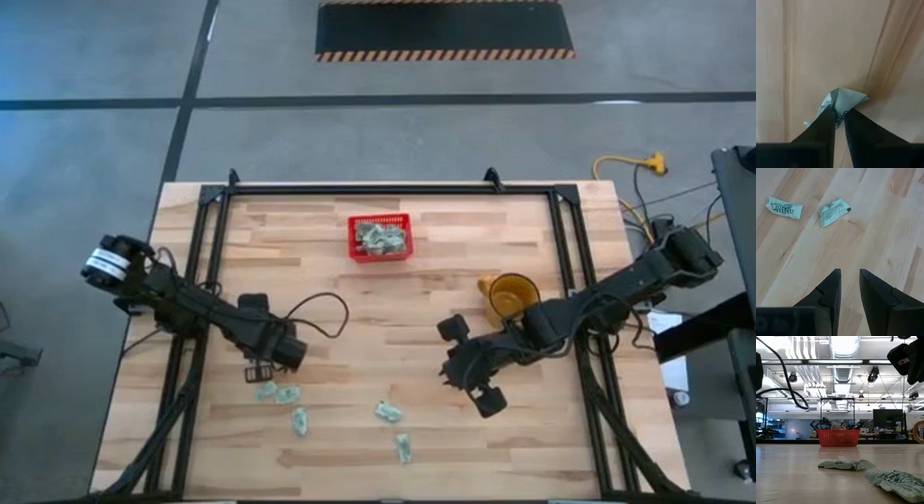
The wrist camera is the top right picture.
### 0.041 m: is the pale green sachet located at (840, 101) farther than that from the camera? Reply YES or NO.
YES

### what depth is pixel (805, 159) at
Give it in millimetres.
~35 mm

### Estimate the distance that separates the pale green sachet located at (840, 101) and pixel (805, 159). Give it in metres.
~0.07 m

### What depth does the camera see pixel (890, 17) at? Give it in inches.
~3 in

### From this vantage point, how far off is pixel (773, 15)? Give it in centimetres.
~8 cm

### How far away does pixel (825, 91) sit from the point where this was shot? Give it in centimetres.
~10 cm

